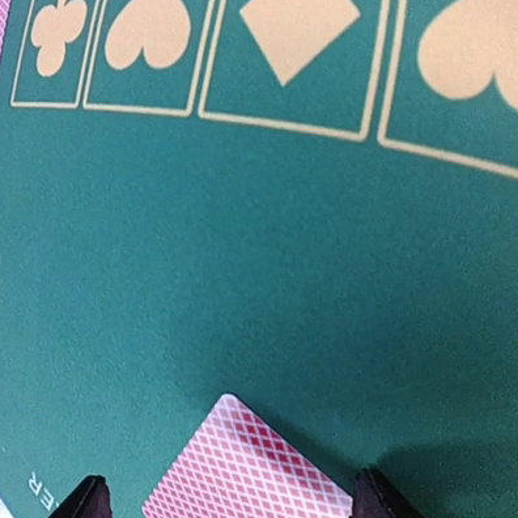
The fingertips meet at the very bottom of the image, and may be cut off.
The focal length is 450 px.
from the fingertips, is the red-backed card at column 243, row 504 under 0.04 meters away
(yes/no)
yes
